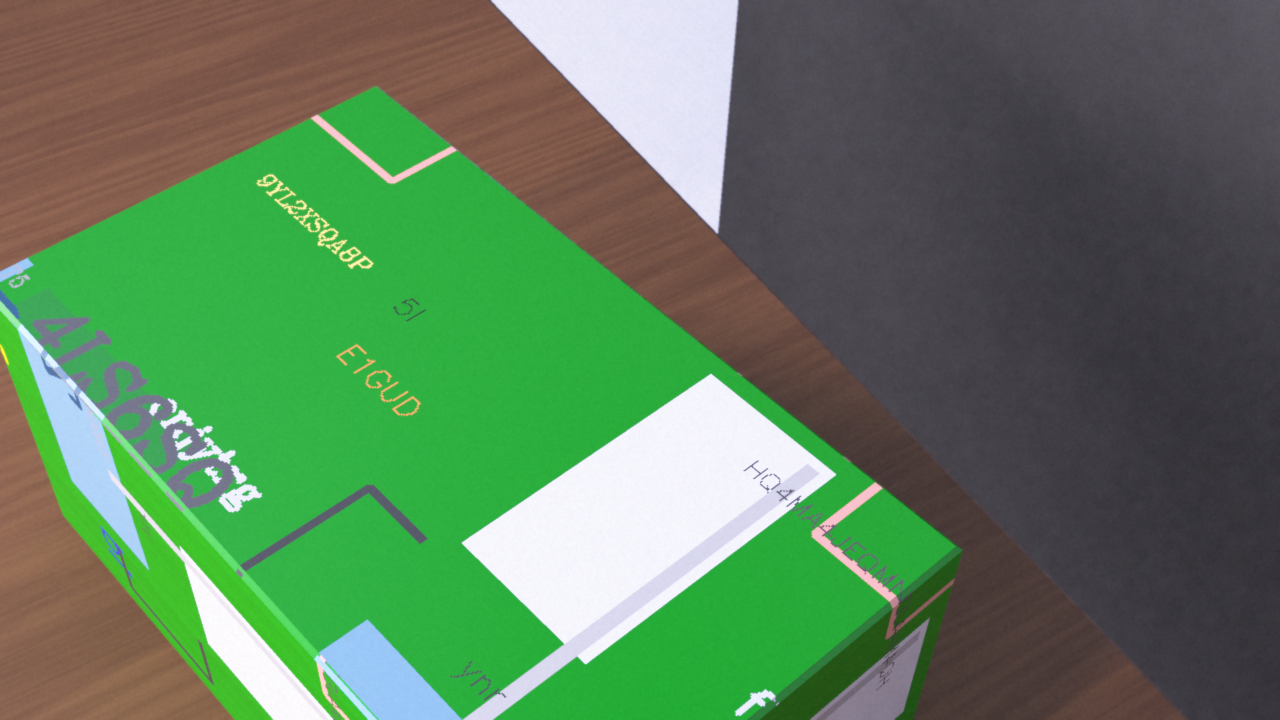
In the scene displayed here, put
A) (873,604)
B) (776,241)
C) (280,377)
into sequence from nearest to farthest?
1. (873,604)
2. (280,377)
3. (776,241)

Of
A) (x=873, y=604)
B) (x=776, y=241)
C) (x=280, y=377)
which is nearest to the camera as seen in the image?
(x=873, y=604)

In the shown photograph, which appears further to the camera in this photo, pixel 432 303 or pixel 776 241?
pixel 776 241

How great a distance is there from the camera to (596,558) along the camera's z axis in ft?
0.751

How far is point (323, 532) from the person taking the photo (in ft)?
0.756

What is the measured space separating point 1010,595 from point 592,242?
0.399 ft

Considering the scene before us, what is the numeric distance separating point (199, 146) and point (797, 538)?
209 millimetres

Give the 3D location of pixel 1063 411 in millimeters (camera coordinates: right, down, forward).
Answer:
(221, 27, 854)

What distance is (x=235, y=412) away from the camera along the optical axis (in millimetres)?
245

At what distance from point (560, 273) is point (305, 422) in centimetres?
4.9

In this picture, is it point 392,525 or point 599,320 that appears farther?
point 599,320

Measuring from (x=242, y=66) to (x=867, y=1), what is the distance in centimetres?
52.1

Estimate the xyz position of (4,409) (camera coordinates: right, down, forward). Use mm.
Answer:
(-126, 10, 326)

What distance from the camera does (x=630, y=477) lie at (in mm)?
239

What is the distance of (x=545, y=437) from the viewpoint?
0.244 m

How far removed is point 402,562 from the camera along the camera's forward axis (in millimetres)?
227

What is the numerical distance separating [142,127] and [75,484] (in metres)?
0.129

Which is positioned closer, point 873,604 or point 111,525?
point 873,604

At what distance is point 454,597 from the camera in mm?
224

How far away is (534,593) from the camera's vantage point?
0.225 metres

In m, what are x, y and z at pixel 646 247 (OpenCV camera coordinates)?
(0.001, -0.025, 0.363)

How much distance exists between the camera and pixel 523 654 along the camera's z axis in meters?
0.218

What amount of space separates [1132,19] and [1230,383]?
0.170 meters
